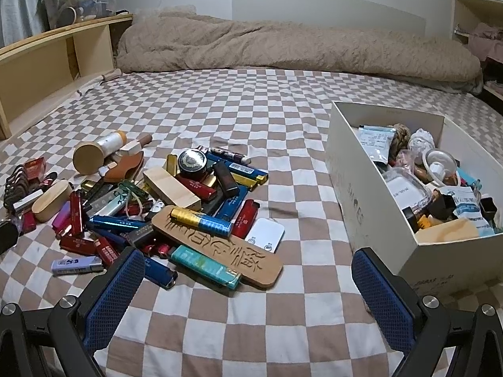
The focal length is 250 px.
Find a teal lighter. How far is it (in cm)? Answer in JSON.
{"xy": [184, 256], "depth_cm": 25.3}
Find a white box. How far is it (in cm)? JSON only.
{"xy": [438, 268], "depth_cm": 15.7}
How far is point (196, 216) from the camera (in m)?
0.287
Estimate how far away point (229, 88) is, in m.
0.765
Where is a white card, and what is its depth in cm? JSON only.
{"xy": [266, 234], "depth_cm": 29.7}
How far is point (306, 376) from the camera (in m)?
0.159
